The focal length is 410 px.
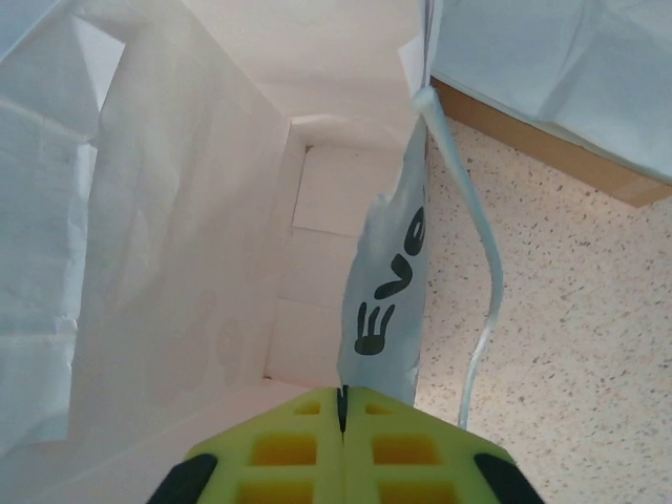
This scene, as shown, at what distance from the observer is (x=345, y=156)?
357 millimetres

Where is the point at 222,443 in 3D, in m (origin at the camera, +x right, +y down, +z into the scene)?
(-0.019, 0.031, 0.067)

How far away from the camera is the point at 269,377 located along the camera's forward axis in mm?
356

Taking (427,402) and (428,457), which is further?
(427,402)

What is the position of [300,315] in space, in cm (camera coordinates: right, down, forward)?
(-3.2, 5.1, 35.6)

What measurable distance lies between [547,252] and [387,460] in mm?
293

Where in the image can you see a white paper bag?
(179,210)

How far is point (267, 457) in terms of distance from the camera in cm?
7.1

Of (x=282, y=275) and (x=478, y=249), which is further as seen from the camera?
(x=282, y=275)

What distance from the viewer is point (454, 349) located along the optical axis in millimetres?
328

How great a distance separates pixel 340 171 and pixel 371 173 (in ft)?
0.088

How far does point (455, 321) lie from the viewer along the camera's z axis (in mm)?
329

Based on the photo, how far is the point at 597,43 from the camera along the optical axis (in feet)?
0.909

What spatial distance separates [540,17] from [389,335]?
291mm

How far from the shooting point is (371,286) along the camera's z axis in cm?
10.0

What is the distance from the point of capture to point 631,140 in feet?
0.870

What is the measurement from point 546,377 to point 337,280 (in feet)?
0.589
